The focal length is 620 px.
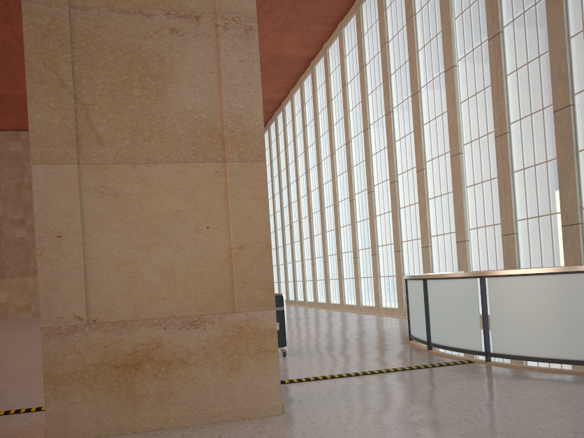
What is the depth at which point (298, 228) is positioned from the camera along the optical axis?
51.4 metres

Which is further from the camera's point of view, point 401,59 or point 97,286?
point 401,59

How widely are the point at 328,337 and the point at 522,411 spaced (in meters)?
11.4

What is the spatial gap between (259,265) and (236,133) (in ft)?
6.06

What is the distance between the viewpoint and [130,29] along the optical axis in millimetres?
8543

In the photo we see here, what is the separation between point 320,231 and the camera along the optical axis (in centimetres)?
4503

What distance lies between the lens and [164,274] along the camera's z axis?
27.2 ft

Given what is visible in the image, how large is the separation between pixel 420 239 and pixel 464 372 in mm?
18278

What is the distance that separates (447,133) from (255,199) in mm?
18916

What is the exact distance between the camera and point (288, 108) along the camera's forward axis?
53.2 meters

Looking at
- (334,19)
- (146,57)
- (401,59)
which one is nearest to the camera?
(146,57)

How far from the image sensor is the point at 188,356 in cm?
819

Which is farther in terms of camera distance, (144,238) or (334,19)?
(334,19)

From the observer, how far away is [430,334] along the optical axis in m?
14.0

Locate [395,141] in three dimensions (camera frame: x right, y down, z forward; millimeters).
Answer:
(5175, -3870, 31213)

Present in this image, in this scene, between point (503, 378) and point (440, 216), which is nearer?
point (503, 378)

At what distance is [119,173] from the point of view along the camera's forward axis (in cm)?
830

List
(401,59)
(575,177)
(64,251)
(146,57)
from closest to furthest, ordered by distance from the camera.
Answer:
(64,251) → (146,57) → (575,177) → (401,59)

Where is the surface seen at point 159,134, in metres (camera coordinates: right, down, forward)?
(-1.77, -1.12, 8.47)

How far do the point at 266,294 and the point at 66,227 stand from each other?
2739 millimetres

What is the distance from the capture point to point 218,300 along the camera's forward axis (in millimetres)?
8398

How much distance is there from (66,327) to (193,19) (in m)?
4.44

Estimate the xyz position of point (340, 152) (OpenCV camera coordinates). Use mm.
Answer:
(3121, -4223, 39937)
